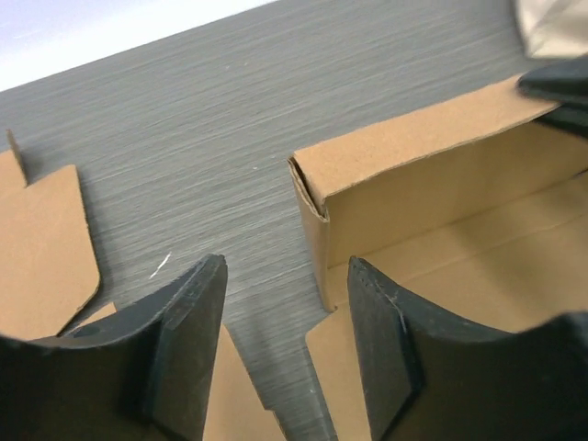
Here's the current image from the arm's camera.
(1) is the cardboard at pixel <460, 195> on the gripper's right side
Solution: yes
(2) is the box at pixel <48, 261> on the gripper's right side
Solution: no
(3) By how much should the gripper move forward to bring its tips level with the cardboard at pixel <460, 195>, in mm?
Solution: Close to 71 millimeters.
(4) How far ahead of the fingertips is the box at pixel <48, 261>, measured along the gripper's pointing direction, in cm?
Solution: 8.1 centimeters or so.
